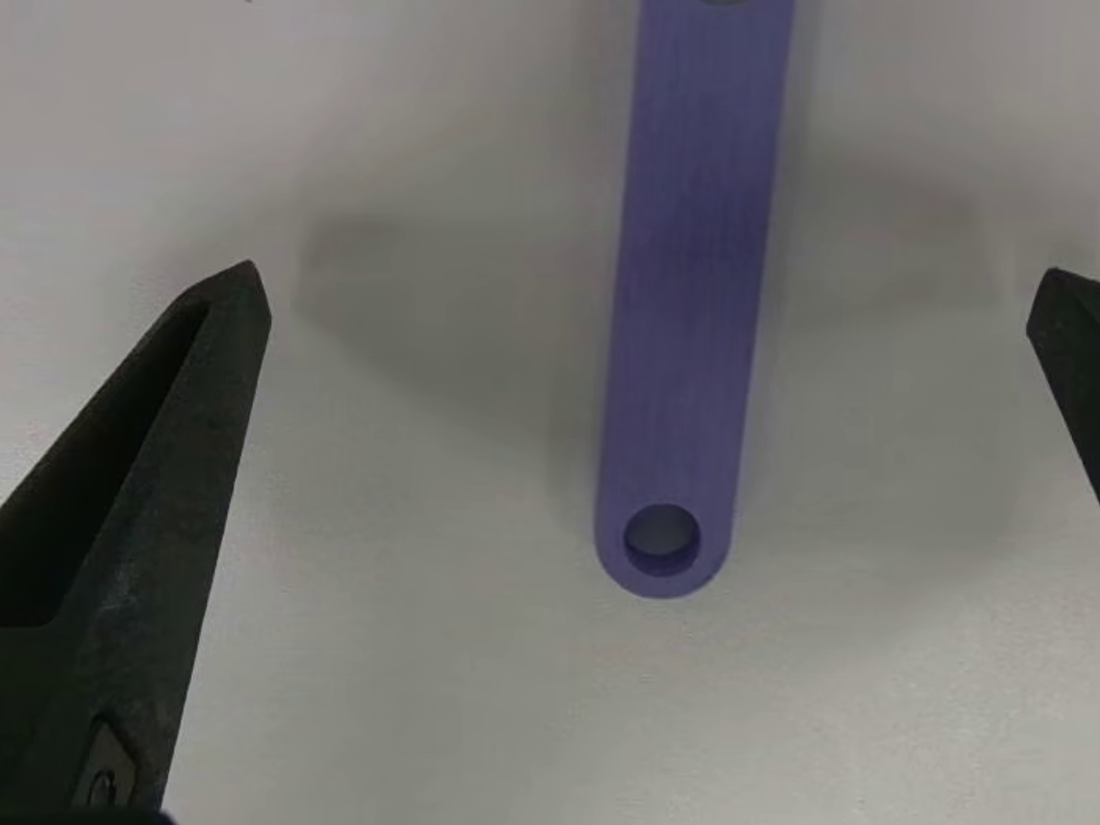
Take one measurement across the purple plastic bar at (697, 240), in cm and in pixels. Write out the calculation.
Actual span ~ 1.8 cm
Edge pixels: (621, 232), (765, 248)
Span in the image = sqrt((765 - 621)**2 + (248 - 232)**2) = 145 px
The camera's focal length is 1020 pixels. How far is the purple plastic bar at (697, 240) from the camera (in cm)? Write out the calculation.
Depth = focal length * actual span / span in the image = 1020 * 1.8 / 145 = 12.7 cm
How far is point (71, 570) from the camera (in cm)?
8.2
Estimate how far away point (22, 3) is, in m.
0.126
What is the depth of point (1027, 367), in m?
0.134
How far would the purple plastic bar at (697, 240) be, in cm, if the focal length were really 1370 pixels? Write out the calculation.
Depth = focal length * actual span / span in the image = 1370 * 1.8 / 145 = 17.0 cm
